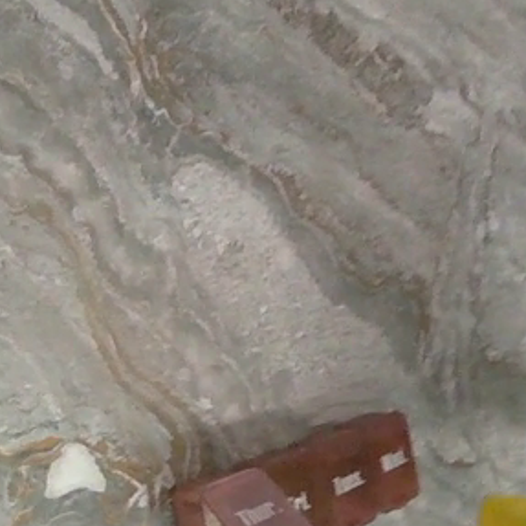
**Question:** Teleop here, how wide is the pill so I can set the jaws?
**Answer:** 1.7 cm

**Question:** Roughly how far is the containers at (303, 495) from the pill at (72, 470) in the actual scene?
**Answer:** 8.9 cm

**Question:** Tell me how far into the scene the containers sits, measured from the camera.
**Answer:** 28.0 cm

**Question:** If I'm looking through this camera, how far away is the pill?
**Answer:** 24.7 cm

